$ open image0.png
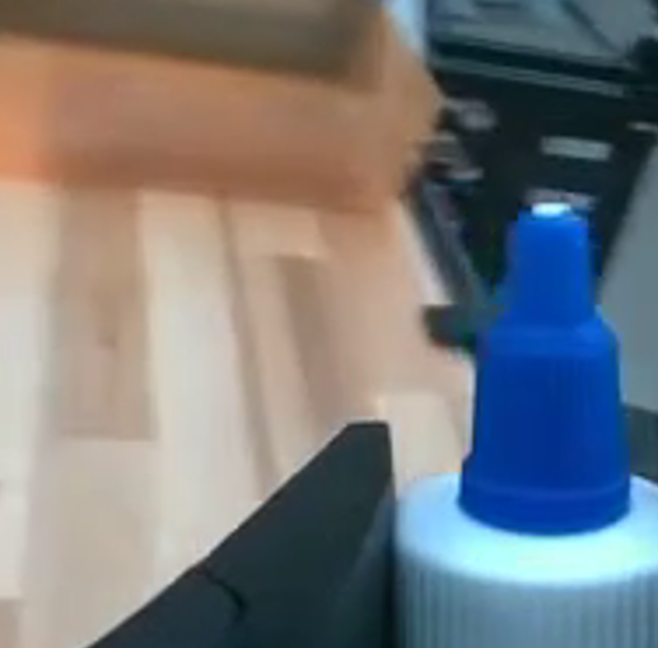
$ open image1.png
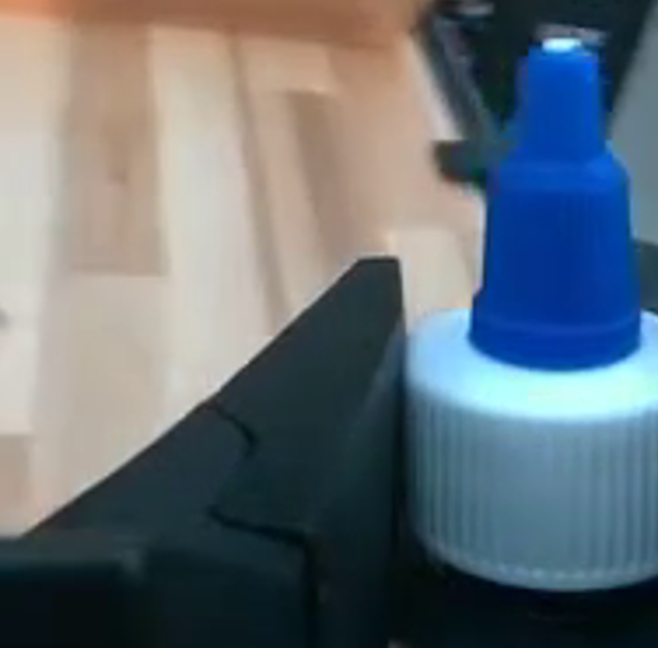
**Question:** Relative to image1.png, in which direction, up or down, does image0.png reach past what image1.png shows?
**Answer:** up

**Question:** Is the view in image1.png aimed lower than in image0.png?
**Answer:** yes

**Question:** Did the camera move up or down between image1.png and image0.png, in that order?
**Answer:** up

